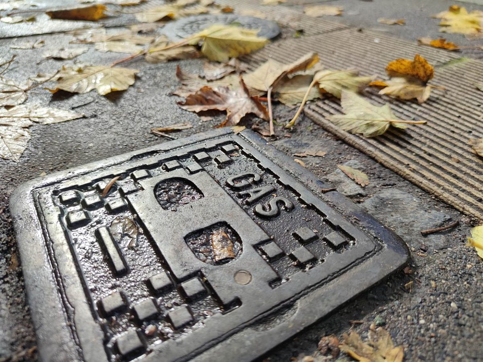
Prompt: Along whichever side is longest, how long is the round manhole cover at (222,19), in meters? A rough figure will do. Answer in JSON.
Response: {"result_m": 0.20}

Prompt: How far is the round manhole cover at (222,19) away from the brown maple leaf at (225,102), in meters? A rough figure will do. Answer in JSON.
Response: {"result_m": 0.35}

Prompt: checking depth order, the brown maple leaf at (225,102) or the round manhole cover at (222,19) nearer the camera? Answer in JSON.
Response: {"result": "brown maple leaf"}

